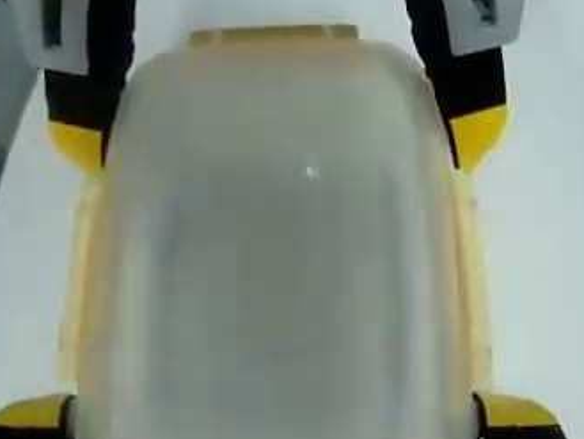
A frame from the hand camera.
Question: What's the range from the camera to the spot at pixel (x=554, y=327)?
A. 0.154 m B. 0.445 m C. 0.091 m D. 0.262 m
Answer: A

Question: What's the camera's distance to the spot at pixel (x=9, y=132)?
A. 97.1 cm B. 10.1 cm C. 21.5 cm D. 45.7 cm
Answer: C

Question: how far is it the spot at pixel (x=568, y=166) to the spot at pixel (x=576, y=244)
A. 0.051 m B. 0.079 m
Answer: A

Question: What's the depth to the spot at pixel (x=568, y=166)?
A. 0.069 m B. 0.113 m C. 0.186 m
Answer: C

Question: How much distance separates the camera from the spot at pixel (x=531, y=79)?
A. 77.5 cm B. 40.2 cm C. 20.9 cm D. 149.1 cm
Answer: C

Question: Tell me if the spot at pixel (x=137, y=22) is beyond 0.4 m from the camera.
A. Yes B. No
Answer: B

